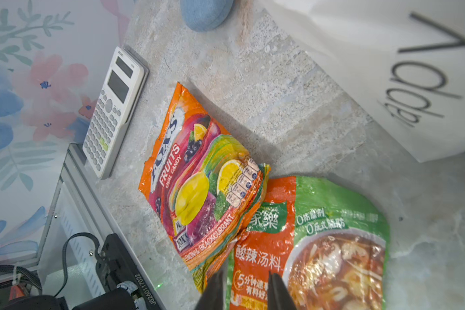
How far are the gripper fingertips from the white calculator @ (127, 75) in meters? 0.306 m.
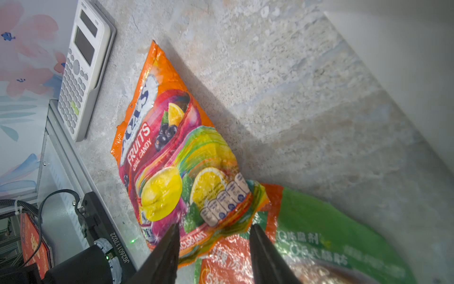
How far are the gripper fingertips from the white calculator in meters? 0.247 m.
